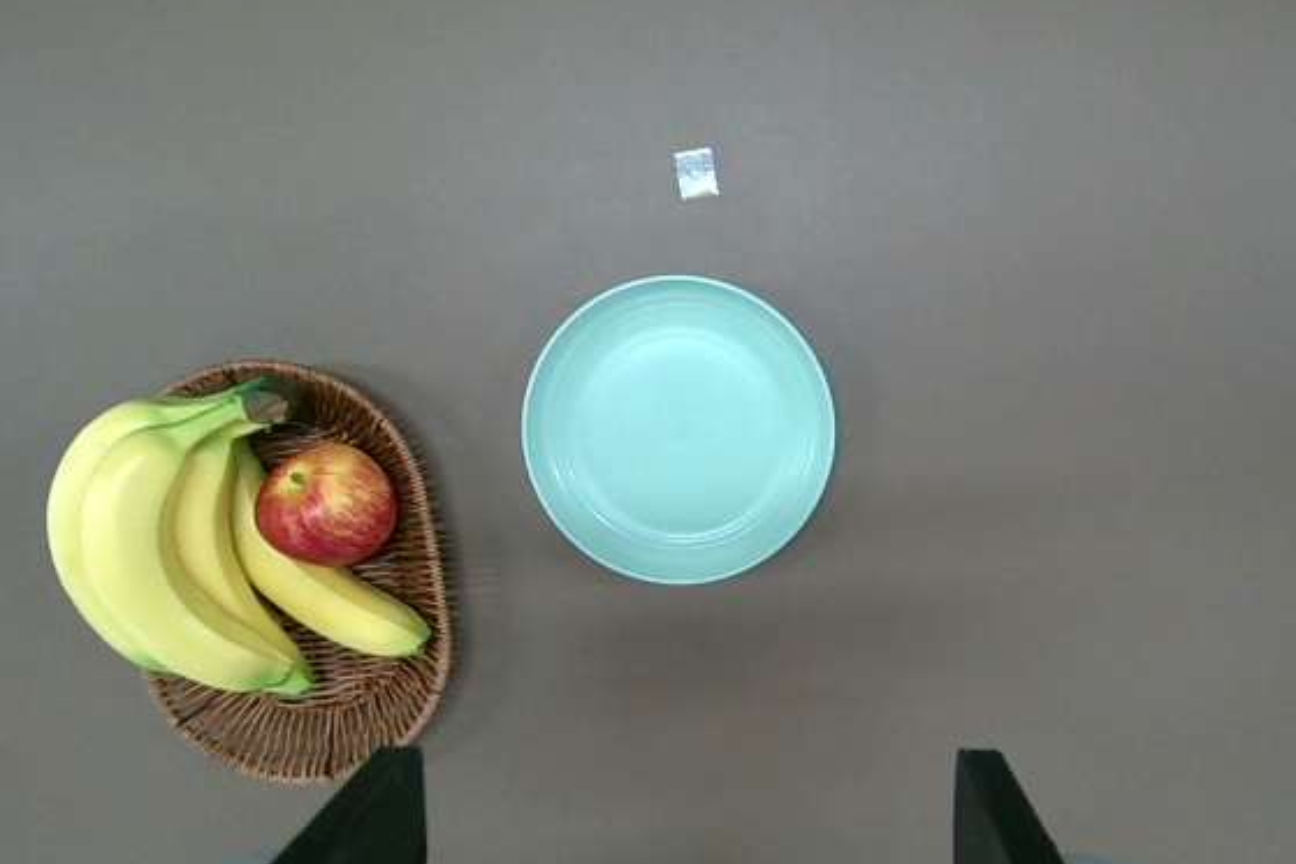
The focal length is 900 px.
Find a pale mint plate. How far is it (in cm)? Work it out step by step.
Position in the image: (680, 427)
Opposite edges: (522, 430), (835, 430)
Size in pixels = 835 - 522 = 313 px
True size ≈ 19.9 cm
Distance = focal length × true size / size in pixels = 900 × 19.9 / 313 = 57.2 cm
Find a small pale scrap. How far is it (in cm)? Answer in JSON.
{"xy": [696, 172], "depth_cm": 57.4}
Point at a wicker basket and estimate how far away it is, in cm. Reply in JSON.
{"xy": [374, 686], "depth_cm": 60.7}
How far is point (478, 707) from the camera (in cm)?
61.8
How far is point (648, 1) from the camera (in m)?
0.560
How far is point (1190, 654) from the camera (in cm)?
61.7
